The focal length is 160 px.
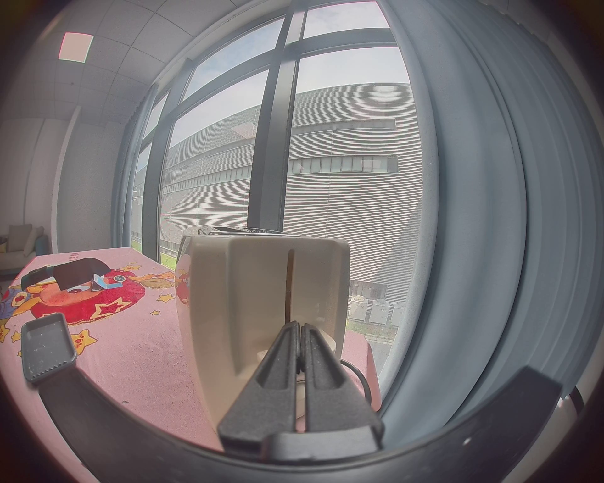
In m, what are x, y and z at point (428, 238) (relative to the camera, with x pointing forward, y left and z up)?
(0.307, -0.276, 0.003)

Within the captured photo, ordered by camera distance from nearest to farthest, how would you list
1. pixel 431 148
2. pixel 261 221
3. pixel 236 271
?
pixel 236 271
pixel 431 148
pixel 261 221

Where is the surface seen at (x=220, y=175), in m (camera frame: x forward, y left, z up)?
(0.836, 0.469, 0.370)

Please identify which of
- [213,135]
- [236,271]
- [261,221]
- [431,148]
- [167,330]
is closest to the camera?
[236,271]

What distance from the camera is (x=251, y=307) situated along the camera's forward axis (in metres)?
0.079

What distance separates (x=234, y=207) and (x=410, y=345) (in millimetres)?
900

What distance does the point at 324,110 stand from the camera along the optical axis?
566mm

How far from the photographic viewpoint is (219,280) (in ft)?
0.231

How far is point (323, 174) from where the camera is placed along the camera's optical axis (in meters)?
0.591

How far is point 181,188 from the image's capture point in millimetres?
1035

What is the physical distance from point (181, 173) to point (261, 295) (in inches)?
56.40

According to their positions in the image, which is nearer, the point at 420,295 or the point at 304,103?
the point at 420,295

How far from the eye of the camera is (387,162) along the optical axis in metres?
0.490

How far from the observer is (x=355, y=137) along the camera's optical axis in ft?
1.729

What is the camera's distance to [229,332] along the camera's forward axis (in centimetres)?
7.2

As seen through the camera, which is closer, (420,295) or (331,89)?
(420,295)

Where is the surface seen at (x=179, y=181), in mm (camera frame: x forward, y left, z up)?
(1055, 973, 460)

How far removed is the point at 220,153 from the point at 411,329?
1156 millimetres

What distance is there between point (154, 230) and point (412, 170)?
1.926 metres

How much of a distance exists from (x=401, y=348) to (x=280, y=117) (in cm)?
92.0

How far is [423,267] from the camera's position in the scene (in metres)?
0.314

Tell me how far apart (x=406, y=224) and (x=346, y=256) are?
0.478m
